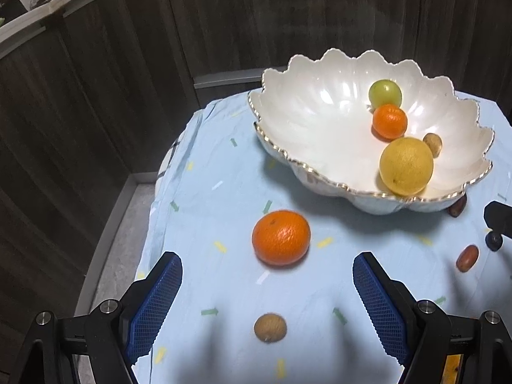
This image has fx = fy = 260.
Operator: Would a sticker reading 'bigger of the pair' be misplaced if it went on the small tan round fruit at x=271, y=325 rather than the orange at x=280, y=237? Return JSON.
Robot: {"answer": "yes"}
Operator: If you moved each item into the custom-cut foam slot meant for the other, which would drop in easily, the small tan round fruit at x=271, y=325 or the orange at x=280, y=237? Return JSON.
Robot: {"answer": "the small tan round fruit"}
